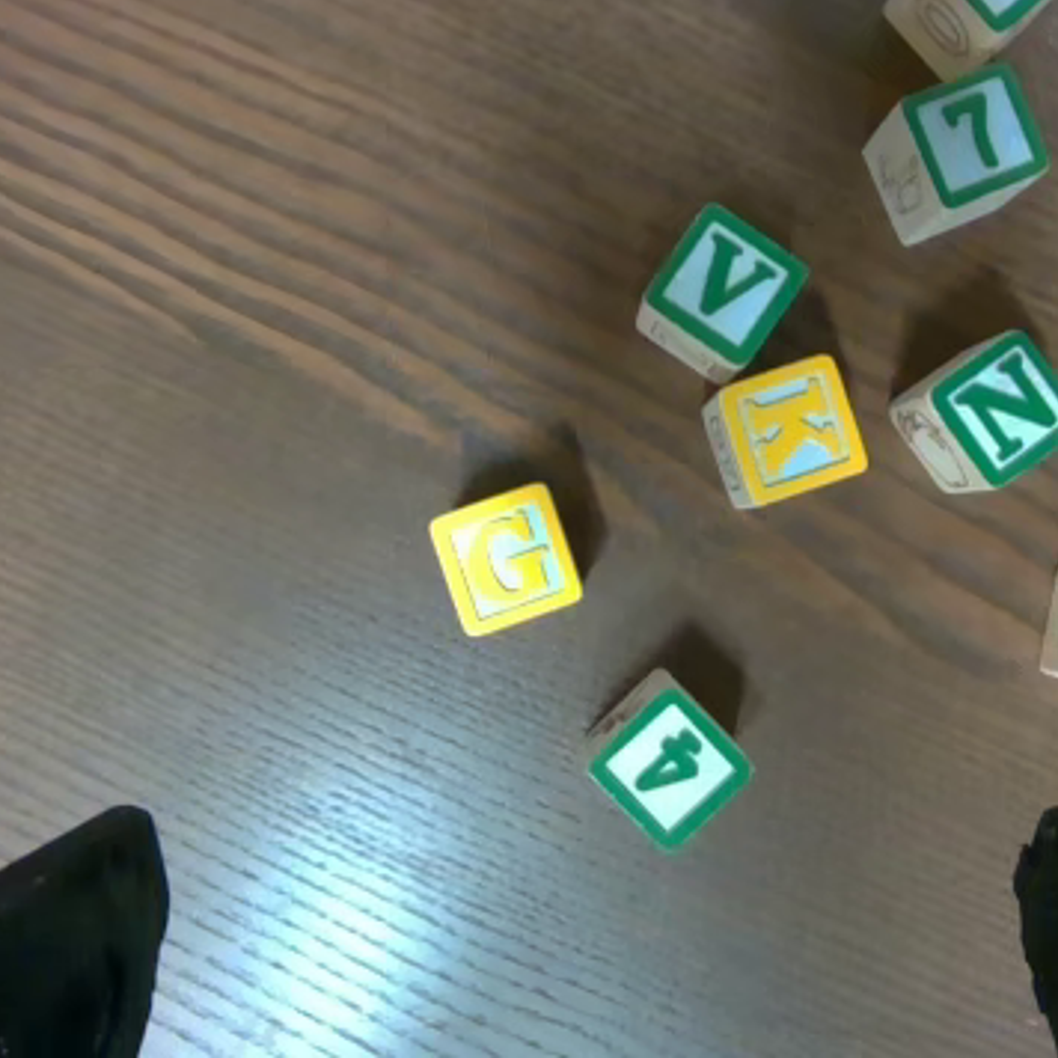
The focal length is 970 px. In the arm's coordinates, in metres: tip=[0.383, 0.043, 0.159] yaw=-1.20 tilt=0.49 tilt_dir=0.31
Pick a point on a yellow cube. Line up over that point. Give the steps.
Yellow cube: pixel (506, 563)
Spot straight below the gripper: (556, 672)
Gap right in the image ≈ -0.013 m
Gap up in the image ≈ 0.028 m
Image right, in the arm's axes = (cos(yaw), sin(yaw)) = (cos(-1.20), sin(-1.20)) = (0.362, -0.932)
Image up, in the arm's axes = (-sin(yaw), cos(yaw)) = (0.932, 0.362)
Move = gap right · image right + gap up · image up = -0.013 · (0.362, -0.932) + 0.028 · (0.932, 0.362) = (0.021, 0.022) m
New position = tip + move = (0.383, 0.043) + (0.021, 0.022) = (0.404, 0.065) m
Length of the move = √(0.021² + 0.022²) = 0.030 m
Lined up before moving (within 0.02 m)? 0.030 ≥ 0.02, so no
